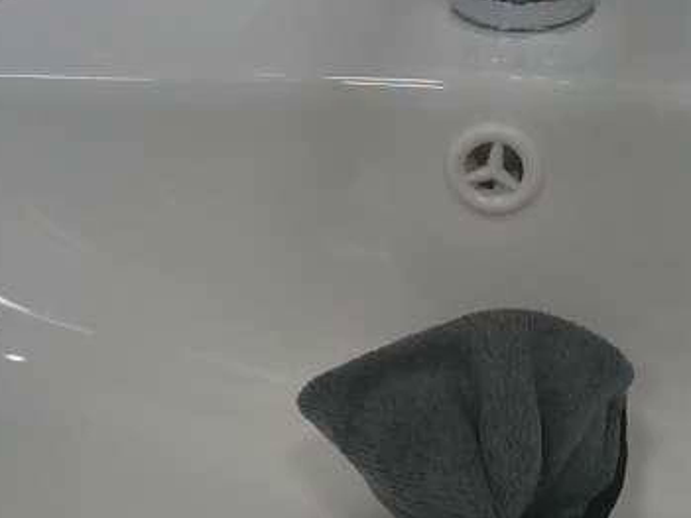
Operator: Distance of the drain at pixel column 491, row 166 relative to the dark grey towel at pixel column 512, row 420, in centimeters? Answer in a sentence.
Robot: The segment joining the dark grey towel at pixel column 512, row 420 and the drain at pixel column 491, row 166 has a length of 8.1 centimetres.
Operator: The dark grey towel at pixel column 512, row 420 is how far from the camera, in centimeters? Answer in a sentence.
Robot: From the viewpoint of this photo, the dark grey towel at pixel column 512, row 420 is 18.0 centimetres away.
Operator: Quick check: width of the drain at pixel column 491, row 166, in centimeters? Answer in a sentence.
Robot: To fit around the drain at pixel column 491, row 166, the fingers should spread 2.6 centimetres.
